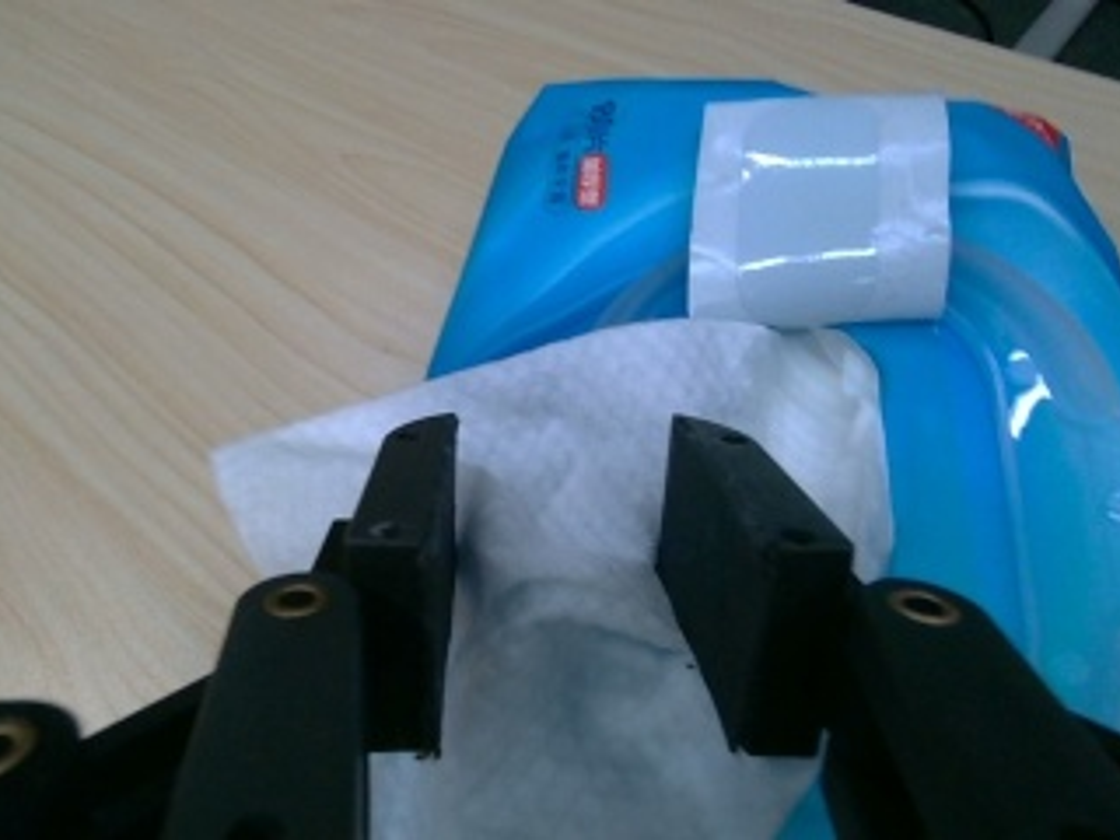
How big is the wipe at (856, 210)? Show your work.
Real size ~ 3.6 cm
Edges: (695, 214), (947, 208)
Apparent size = sqrt((947 - 695)**2 + (214 - 208)**2) = 252 px
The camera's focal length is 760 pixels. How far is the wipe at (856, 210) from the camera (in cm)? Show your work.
Depth = focal length * real size / apparent size = 760 * 3.6 / 252 = 10.9 cm
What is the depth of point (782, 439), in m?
0.098
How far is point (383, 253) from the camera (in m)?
0.229
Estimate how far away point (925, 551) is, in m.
0.102
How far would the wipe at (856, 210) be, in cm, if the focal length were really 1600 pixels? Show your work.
Depth = focal length * real size / apparent size = 1600 * 3.6 / 252 = 22.9 cm
